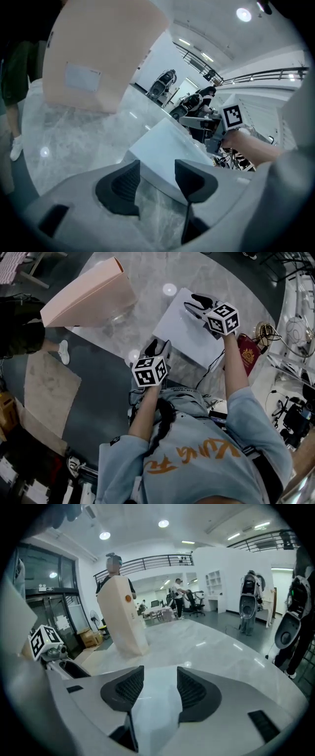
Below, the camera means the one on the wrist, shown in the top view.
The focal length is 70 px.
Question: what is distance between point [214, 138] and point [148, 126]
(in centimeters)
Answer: 24 centimeters

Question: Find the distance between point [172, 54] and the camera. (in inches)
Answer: 101 inches

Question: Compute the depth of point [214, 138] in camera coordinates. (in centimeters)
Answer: 18 centimeters

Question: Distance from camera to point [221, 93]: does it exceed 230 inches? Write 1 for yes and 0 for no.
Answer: 0

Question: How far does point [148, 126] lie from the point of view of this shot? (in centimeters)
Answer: 31 centimeters

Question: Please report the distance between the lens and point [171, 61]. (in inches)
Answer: 107 inches

